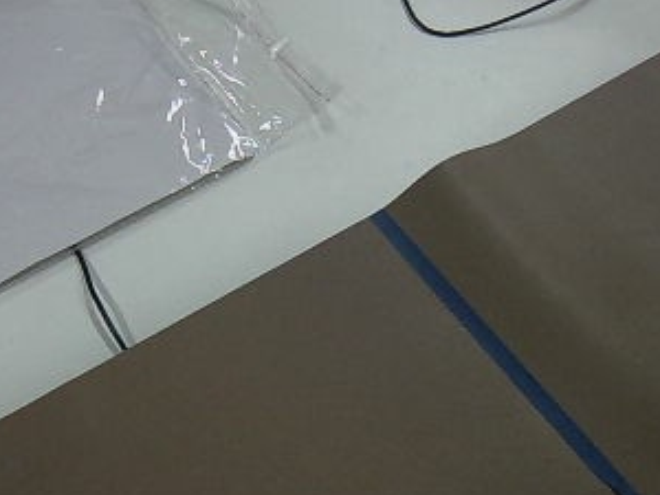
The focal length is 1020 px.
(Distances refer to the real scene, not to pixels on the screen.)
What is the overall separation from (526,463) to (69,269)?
0.36m

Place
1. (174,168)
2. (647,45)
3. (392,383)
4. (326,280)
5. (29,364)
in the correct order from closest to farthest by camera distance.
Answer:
1. (392,383)
2. (326,280)
3. (29,364)
4. (174,168)
5. (647,45)

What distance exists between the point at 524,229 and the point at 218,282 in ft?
0.72

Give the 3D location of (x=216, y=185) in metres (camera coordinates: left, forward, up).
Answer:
(0.080, 0.734, 0.043)

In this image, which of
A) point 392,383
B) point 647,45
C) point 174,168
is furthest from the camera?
point 647,45

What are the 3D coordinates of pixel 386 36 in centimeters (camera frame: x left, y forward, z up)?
(-4.4, 81.6, 16.3)

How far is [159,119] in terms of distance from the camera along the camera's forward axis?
772 millimetres

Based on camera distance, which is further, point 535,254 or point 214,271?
point 214,271

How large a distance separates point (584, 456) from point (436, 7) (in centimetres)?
45.6

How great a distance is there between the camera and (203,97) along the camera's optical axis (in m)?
0.79

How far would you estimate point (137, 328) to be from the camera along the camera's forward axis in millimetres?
664

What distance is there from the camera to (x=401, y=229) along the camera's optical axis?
1.863ft

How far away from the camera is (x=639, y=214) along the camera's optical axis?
565mm

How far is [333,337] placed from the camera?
20.88 inches

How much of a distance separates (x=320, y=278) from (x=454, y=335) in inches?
3.14

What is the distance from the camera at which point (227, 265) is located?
0.69m

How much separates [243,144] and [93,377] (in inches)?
10.82

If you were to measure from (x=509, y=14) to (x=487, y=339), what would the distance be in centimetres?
38.3

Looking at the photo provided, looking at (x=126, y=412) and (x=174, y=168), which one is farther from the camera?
(x=174, y=168)

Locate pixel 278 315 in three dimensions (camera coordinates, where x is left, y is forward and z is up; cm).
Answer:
(2.7, 54.0, -3.6)

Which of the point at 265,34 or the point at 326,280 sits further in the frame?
the point at 265,34

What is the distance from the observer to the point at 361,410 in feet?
1.65

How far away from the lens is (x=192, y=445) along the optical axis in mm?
498
